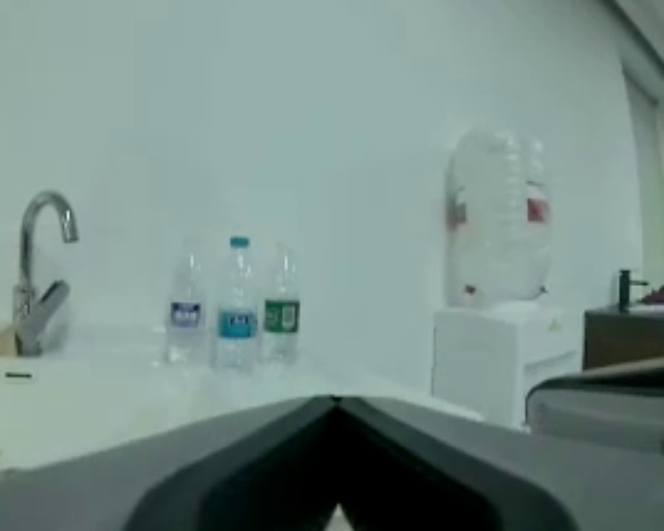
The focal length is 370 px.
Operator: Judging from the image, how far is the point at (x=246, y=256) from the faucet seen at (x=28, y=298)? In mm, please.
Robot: 362 millimetres
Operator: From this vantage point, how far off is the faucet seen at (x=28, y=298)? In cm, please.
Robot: 50.0 centimetres
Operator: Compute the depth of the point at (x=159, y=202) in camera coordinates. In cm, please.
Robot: 65.3 centimetres
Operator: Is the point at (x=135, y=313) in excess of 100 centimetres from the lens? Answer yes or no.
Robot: no
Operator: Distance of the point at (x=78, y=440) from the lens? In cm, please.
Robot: 38.0 centimetres
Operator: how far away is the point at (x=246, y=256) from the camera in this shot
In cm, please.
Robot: 61.2 centimetres
